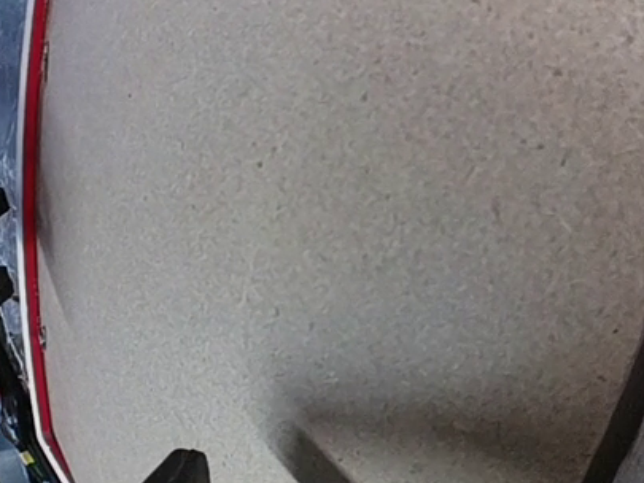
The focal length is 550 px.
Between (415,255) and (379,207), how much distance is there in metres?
0.010

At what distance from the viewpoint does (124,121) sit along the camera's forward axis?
167 mm

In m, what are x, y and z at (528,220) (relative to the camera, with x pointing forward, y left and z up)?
(0.068, -0.027, 0.003)

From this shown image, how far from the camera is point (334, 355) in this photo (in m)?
0.100

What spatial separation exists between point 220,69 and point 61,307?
19.0 centimetres

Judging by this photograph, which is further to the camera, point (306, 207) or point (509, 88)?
point (306, 207)

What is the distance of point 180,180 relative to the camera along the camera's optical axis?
14.1 centimetres

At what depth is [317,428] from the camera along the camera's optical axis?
0.107 metres

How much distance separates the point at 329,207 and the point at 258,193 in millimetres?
23

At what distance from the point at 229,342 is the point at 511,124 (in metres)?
0.087

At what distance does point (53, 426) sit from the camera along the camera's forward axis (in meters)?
0.333

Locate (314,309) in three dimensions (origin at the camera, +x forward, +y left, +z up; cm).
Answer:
(10.4, 0.2, -1.3)

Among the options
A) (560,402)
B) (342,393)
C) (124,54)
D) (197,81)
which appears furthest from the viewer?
(124,54)

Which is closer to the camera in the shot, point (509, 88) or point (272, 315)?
point (509, 88)

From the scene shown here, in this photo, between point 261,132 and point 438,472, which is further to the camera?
point 261,132

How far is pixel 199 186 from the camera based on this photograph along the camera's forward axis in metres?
0.133

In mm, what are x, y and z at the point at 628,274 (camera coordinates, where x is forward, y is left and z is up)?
(59, -37, -4)

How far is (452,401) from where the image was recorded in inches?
3.15

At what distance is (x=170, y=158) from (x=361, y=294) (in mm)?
77

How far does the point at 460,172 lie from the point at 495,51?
0.058ft

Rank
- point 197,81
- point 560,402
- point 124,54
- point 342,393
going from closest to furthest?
point 560,402 < point 342,393 < point 197,81 < point 124,54

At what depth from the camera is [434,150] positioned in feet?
0.257

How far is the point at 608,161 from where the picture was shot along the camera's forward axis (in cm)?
5.9
